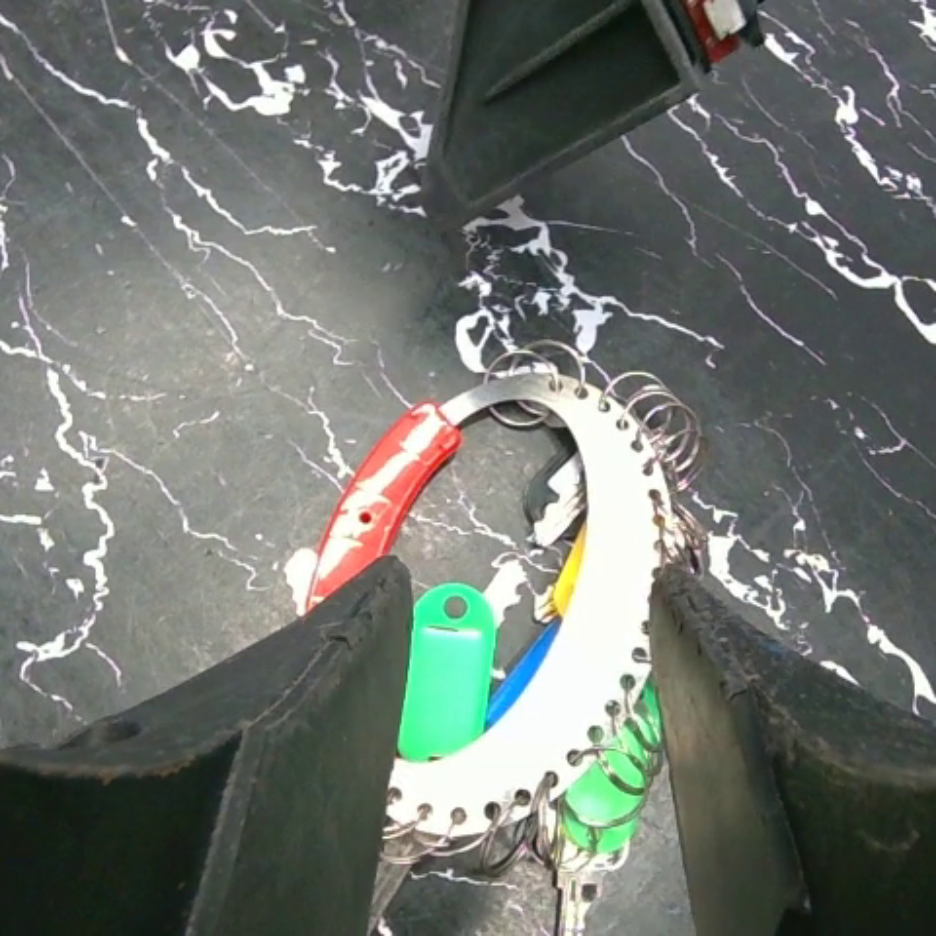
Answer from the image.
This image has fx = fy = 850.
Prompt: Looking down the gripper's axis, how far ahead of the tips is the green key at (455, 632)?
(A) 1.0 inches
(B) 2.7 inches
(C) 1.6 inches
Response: (A)

